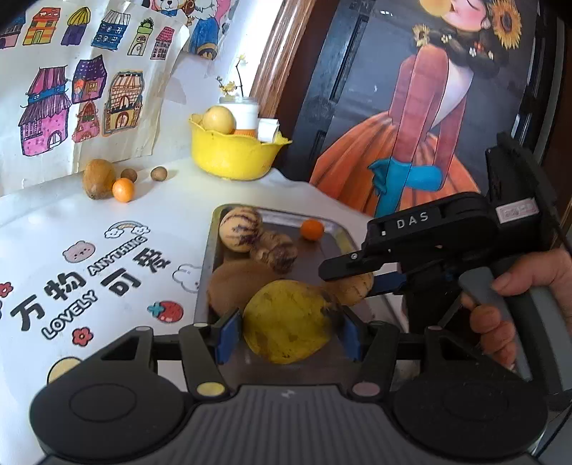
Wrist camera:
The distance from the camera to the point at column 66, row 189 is 0.271 meters.
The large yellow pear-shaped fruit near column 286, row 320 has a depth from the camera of 0.124 meters.
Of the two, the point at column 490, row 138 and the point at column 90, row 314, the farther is the point at column 490, row 138.
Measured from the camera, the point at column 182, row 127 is 0.480 meters away.
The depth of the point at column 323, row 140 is 0.775 meters.
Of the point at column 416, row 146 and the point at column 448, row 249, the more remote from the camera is the point at column 416, row 146.
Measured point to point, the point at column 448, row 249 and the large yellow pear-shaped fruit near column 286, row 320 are 0.115 meters apart.
